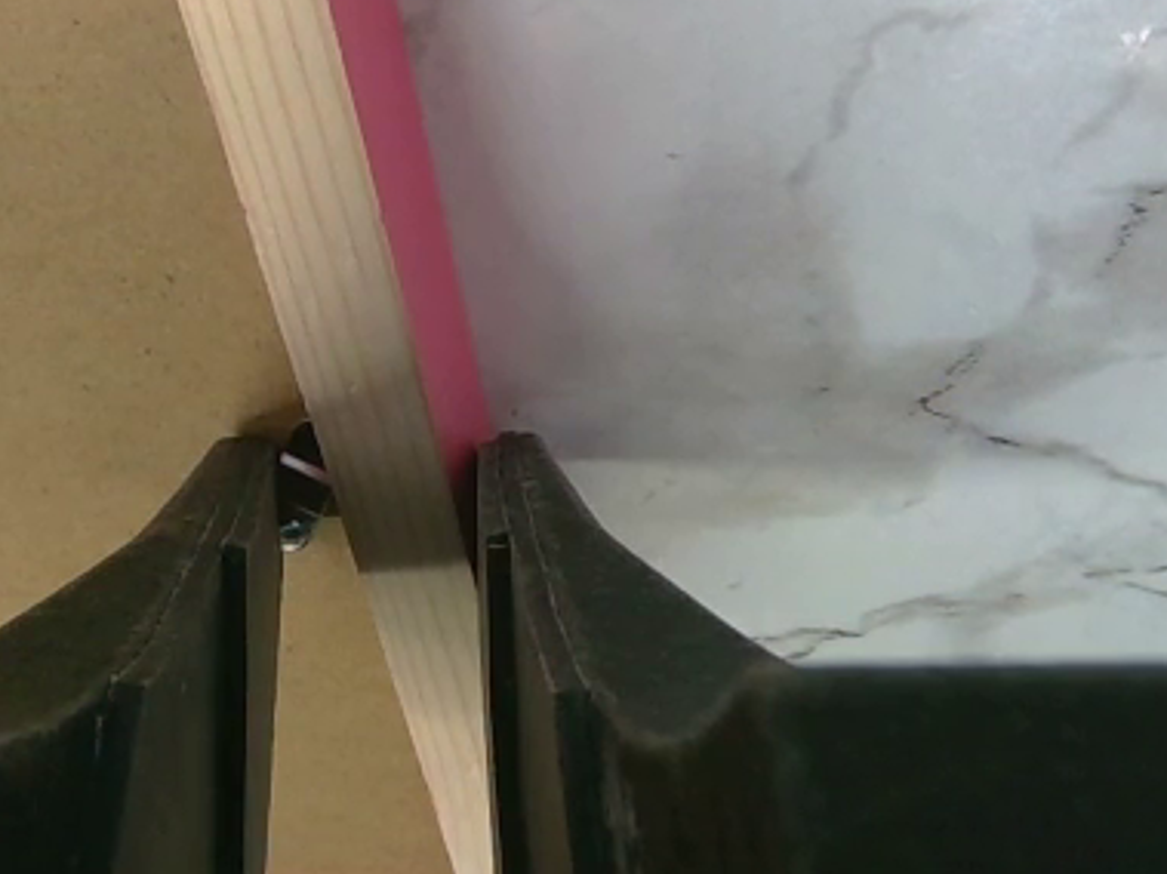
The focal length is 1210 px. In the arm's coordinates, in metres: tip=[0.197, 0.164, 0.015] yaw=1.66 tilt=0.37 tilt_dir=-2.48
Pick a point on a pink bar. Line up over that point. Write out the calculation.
Pink bar: at (404, 216)
Where the gripper would land: (386, 461)
Offset right in the picture ~ 0.003 m
Offset up in the picture ~ 0.035 m
Picture right, in the arm's axes = (cos(yaw), sin(yaw)) = (cos(1.66), sin(1.66)) = (-0.089, 0.996)
Picture up, in the arm's axes = (-sin(yaw), cos(yaw)) = (-0.996, -0.089)
Move = offset right * picture right + offset up * picture up = 0.003 * (-0.089, 0.996) + 0.035 * (-0.996, -0.089) = (-0.035, 0.000) m
Goal = tip + move = (0.197, 0.164) + (-0.035, 0.000) = (0.162, 0.164) m
Length of the move = sqrt((-0.035)**2 + 0.000**2) = 0.035 m
Lined up already (within 0.02 m)? 0.035 >= 0.02, so no
